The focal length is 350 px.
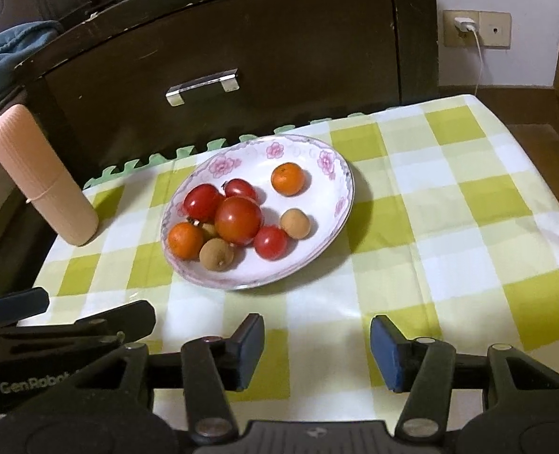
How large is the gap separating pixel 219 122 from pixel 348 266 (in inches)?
10.37

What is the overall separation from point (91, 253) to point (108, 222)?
0.047 m

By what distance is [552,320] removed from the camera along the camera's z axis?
195 mm

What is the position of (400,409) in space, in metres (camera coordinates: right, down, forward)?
(0.077, 0.120, 0.200)

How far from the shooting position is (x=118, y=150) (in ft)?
1.565

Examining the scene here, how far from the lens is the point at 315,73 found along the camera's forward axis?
0.379 m

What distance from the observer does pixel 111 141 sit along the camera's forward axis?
465 millimetres

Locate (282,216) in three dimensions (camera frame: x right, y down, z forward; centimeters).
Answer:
(0.3, -0.9, 30.3)

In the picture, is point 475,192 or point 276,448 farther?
point 475,192

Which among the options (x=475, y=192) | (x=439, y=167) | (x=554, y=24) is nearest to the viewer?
(x=475, y=192)

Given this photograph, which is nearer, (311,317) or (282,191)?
(311,317)

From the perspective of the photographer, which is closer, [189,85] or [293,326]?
[293,326]

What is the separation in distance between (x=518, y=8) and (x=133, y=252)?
35.77 inches

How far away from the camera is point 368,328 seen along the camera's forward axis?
0.803 ft

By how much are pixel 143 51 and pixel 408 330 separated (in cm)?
40.6

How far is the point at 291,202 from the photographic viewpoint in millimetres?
340

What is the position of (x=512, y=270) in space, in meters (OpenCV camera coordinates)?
(0.182, 0.033, 0.232)

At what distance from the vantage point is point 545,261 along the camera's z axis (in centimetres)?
22.4

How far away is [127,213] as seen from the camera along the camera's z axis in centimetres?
41.5

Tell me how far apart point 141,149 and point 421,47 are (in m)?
0.393

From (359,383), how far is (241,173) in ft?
0.812

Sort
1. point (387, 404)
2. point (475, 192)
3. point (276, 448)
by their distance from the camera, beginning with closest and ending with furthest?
1. point (276, 448)
2. point (387, 404)
3. point (475, 192)

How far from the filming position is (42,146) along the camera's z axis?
0.313m
